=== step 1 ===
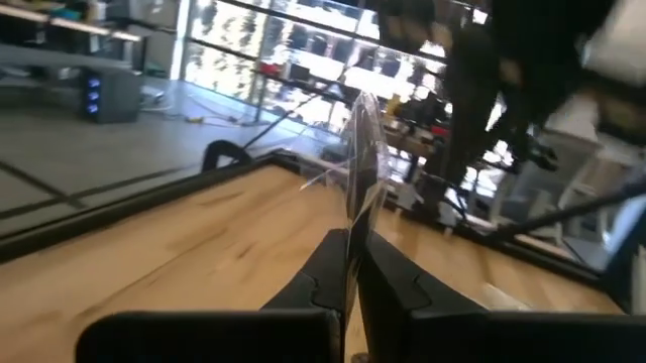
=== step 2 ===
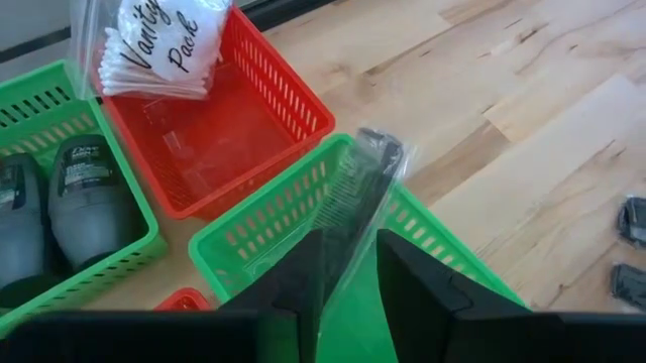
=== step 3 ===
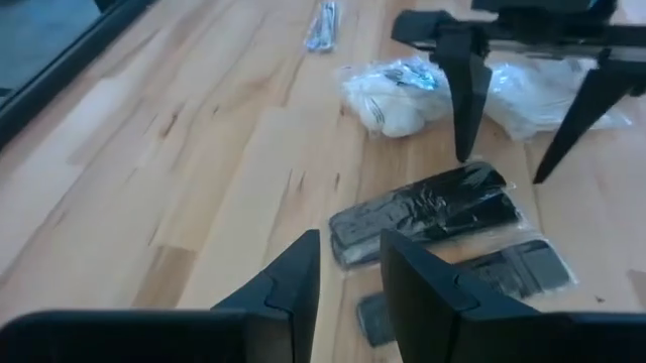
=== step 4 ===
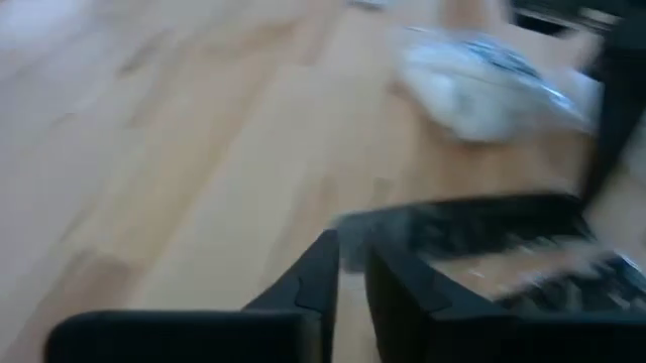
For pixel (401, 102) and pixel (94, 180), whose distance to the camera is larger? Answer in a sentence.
I think pixel (401, 102).
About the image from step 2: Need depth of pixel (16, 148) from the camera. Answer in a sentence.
Its depth is about 0.23 meters.
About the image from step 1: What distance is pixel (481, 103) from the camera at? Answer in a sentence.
That's 0.18 meters.
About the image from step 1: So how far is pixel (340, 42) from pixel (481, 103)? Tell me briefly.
About 4.27 meters.
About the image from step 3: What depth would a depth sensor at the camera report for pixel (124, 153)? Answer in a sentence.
Pixel (124, 153) sits about 0.28 meters away.
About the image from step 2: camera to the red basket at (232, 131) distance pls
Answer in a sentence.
The red basket at (232, 131) sits about 0.27 meters away.
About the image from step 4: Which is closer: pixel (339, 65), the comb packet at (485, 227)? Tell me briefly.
Looks like the comb packet at (485, 227).
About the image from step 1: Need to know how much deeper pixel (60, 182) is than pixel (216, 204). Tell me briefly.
Something like 1.50 meters.
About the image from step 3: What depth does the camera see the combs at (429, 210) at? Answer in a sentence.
The depth is 0.22 meters.
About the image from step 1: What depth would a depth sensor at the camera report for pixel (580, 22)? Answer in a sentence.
Pixel (580, 22) sits about 0.16 meters away.
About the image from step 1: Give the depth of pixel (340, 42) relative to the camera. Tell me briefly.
Roughly 4.09 meters.
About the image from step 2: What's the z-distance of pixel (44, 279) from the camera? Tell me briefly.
Approximately 0.18 meters.
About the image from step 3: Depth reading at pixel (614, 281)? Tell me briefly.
Around 0.19 meters.
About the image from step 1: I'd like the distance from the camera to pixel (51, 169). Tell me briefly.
About 2.11 meters from the camera.
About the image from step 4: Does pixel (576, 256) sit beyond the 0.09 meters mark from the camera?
yes
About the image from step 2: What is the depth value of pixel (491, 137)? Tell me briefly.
Somewhere near 0.27 meters.
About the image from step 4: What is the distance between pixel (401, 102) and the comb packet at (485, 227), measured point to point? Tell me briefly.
Roughly 0.09 meters.
